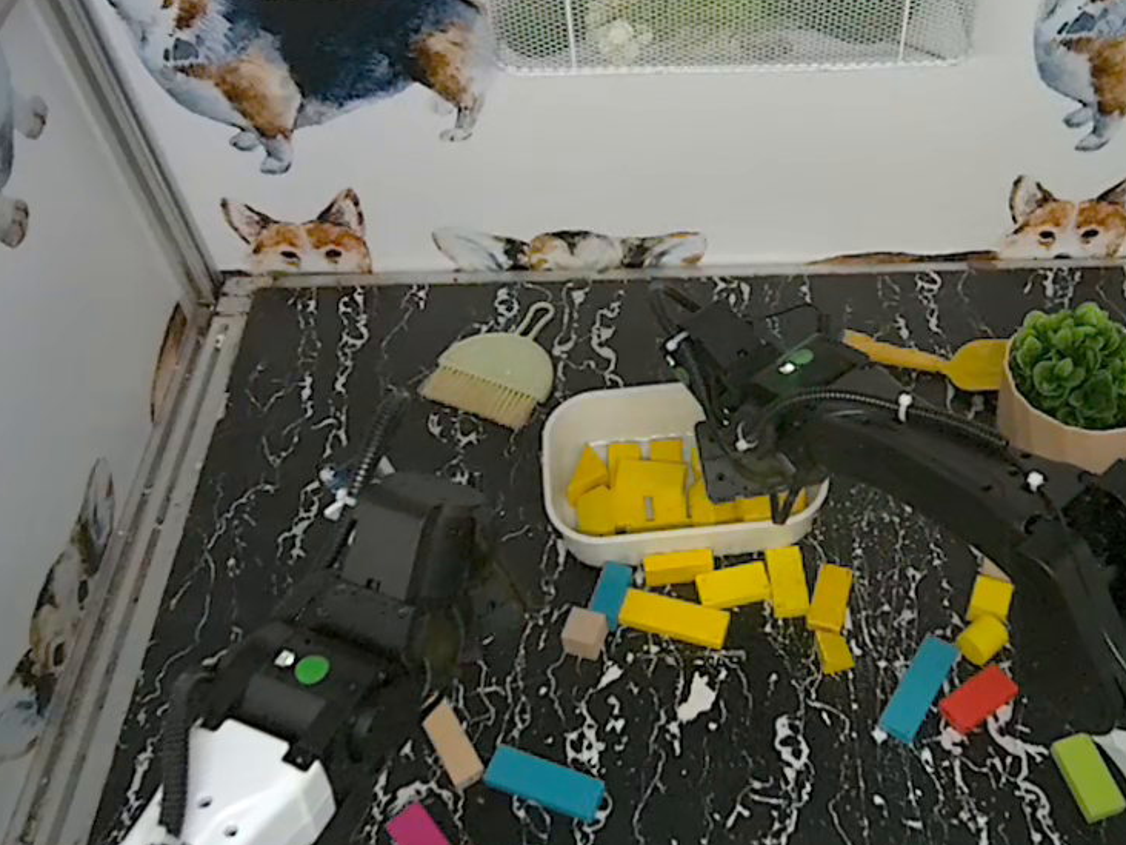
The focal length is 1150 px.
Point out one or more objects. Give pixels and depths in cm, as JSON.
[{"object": "teal slanted block", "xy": [916, 687], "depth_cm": 92.9}, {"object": "teal long block", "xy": [554, 785], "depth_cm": 88.0}, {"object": "magenta block", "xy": [414, 831], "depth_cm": 86.1}, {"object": "red block", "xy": [974, 704], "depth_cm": 92.7}]
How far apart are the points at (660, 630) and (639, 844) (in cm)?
17.6
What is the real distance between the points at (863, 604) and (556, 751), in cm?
28.5
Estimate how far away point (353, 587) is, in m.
0.589
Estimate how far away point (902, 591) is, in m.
0.997
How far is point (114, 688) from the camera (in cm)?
96.3
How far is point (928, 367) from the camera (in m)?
1.149
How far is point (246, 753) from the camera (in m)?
0.510
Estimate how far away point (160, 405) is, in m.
1.191
